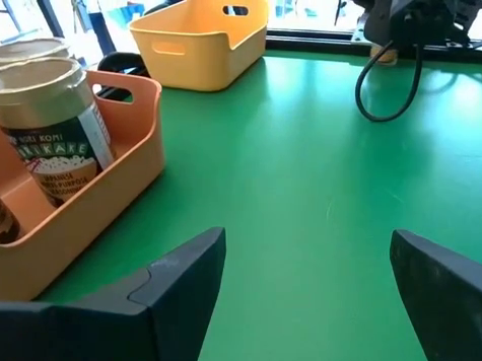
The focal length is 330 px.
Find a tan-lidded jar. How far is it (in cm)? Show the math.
Position in the image: (36, 90)
Edges: (13, 146), (92, 93)
Apparent span = √((92 − 13)² + (146 − 93)²) = 95 px
Real span ≈ 5.9 cm
Distance from the camera = focal length × real span ÷ apparent span = 330 × 5.9 ÷ 95 = 20.5 cm
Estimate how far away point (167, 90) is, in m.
0.450
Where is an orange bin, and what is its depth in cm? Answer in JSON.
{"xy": [200, 44], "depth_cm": 39.4}
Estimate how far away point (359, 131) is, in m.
0.356
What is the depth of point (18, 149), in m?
0.213
